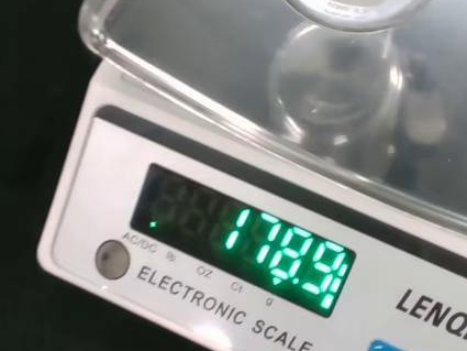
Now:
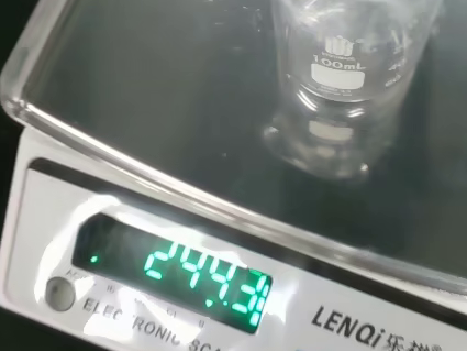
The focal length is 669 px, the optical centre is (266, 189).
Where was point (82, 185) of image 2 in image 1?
[151, 137]
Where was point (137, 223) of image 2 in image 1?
[209, 182]
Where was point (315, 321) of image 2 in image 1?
[401, 306]
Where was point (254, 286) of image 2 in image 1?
[330, 264]
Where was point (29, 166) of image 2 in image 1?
[95, 114]
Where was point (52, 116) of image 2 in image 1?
[131, 53]
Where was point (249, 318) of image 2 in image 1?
[321, 300]
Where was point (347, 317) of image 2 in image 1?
[438, 303]
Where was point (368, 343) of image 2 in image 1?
[460, 335]
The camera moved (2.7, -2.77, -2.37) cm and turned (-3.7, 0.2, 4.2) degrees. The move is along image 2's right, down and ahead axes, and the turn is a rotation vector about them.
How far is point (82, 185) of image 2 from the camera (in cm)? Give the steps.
Match in image 1: (151, 137)
Lens distortion: small
Without the rotation = (151, 137) rotated by (3.7, -0.2, -4.2) degrees = (143, 102)
Disparity in y = 102 - 185 = -83 px
Pixels from centre = 102 - 189 = -87 px
Depth = (focal length * move down - pixels from centre * move ahead) / disparity = (669 * (-2.77) - (-87) * (-2.37)) / (-83) = (-1853.13 - 206.19) / (-83) = -2059.32 / (-83) = 24.8 cm
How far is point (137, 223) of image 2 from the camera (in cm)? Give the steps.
Match in image 1: (209, 182)
Lens distortion: small
Without the rotation = (209, 182) rotated by (3.7, -0.2, -4.2) degrees = (205, 143)
Disparity in y = 143 - 223 = -80 px
Pixels from centre = 143 - 189 = -46 px
Depth = (focal length * move down - pixels from centre * move ahead) / disparity = (669 * (-2.77) - (-46) * (-2.37)) / (-80) = (-1853.13 - 109.02) / (-80) = -1962.15 / (-80) = 24.5 cm
